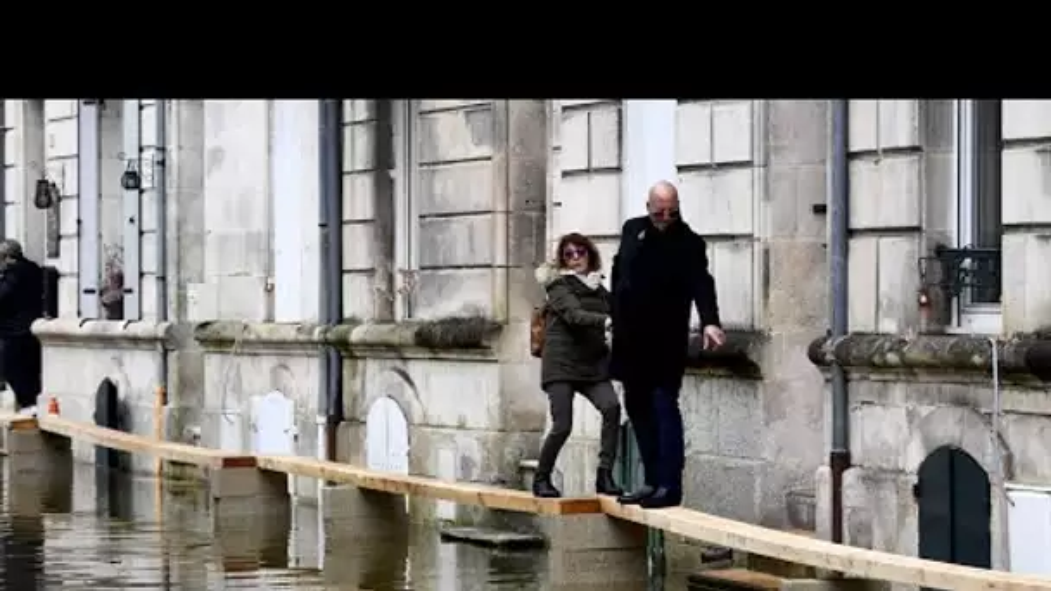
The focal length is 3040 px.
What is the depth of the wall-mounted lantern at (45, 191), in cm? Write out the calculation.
Edge pixels: (45, 178), (45, 209)
Actual size ≈ 31.3 cm
Size in the image = 209 - 178 = 31 px
Distance from the camera = focal length × actual size / size in the image = 3040 × 31.3 / 31 = 3069.4 cm
